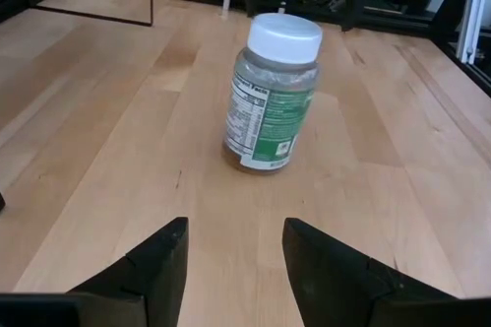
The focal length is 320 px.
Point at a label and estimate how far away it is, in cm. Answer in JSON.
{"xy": [268, 111], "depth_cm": 23.0}
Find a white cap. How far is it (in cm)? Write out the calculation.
Pixel: (285, 35)
Edges: (250, 30), (319, 46)
Size in the image = √((319 − 250)² + (46 − 30)²) = 71 px
True size ≈ 4.8 cm
Depth = focal length × true size / size in the image = 320 × 4.8 / 71 = 21.6 cm
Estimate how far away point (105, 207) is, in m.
0.232
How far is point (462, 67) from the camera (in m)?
0.523
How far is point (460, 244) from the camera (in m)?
0.243
